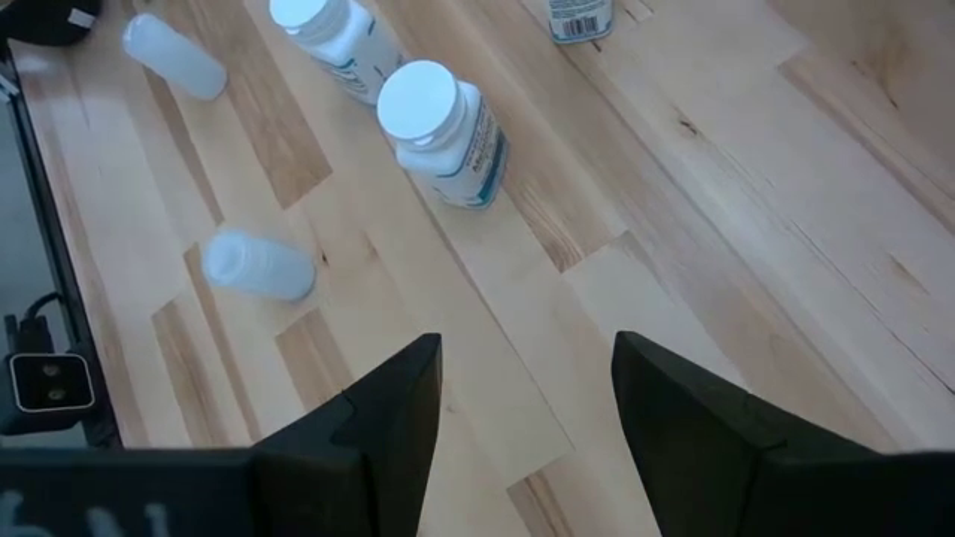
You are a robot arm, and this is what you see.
Q: For the fingertips to meet the white bottle at (436, 118), what sideways, vertical and forward/back shift is required?
A: Left 3.3 cm, up 4.5 cm, forward 13.1 cm.
Q: How far does the camera sit from the small bottle at (157, 45)?
A: 32.8 cm.
Q: What lateral correction lines the TCP up with the small bottle at (157, 45)?
A: Left 23.5 cm.
